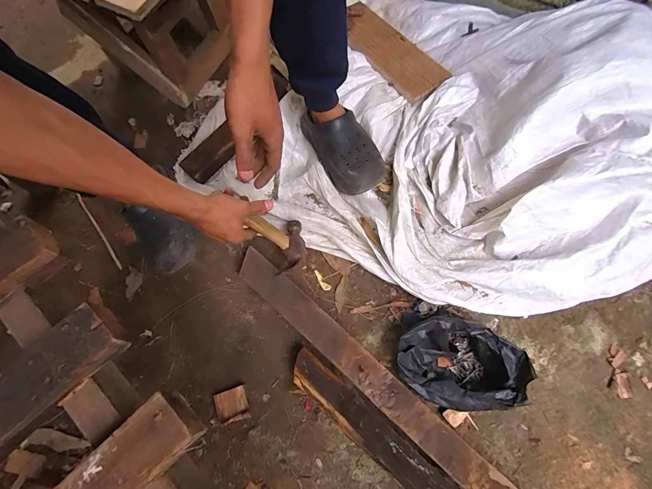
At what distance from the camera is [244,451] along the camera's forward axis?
57.9 centimetres

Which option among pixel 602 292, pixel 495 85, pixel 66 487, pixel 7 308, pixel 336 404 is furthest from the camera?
pixel 495 85

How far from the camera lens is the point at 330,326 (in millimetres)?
603

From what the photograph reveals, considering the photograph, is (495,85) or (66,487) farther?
(495,85)

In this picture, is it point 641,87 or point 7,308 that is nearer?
point 7,308

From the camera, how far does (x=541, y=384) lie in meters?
0.601

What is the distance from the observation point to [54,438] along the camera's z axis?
600 mm

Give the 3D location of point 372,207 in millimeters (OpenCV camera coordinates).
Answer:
(98, -78, 696)

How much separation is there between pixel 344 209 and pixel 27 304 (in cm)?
51.5

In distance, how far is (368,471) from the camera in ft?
1.853

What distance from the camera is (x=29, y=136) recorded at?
29.6 cm

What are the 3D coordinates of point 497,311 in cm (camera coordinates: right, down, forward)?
(32.5, 12.7, 62.6)

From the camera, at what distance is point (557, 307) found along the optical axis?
2.008ft

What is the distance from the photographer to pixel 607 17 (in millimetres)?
626

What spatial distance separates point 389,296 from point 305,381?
0.229 metres

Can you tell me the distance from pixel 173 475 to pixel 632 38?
0.959 meters

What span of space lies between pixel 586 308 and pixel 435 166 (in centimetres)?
40.5

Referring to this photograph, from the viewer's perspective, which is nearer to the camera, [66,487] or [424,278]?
[66,487]

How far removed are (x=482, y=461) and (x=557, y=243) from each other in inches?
16.22

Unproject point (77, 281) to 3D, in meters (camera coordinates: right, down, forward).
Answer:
(-0.545, 0.082, 0.724)

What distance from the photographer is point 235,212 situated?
1.602 ft

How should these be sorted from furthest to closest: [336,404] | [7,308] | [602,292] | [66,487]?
[602,292], [336,404], [7,308], [66,487]

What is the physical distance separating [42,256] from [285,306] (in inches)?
14.33
